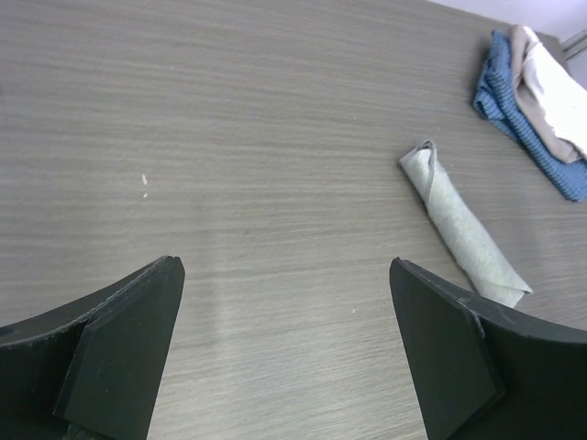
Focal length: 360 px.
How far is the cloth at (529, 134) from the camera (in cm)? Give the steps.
True size ≈ 28.9 cm
Endpoints: (484, 63), (571, 200)
Apparent size = √((571 − 484)² + (200 − 63)²) = 162 px
Depth = focal length × true size / apparent size = 360 × 28.9 / 162 = 64.2 cm
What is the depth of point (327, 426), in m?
0.375
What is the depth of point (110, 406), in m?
0.090
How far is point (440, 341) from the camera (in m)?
0.102
